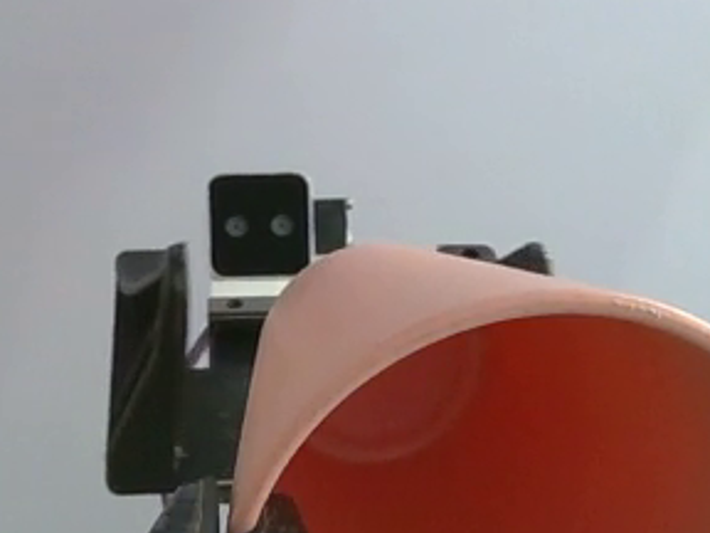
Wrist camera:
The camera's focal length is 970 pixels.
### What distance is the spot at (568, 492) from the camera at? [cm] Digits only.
18.5

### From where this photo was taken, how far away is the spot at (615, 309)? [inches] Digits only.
4.7

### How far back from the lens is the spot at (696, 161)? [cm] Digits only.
75.8

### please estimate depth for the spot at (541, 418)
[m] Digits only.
0.197

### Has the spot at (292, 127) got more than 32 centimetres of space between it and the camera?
yes

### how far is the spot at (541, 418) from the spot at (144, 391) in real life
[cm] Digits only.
11.2

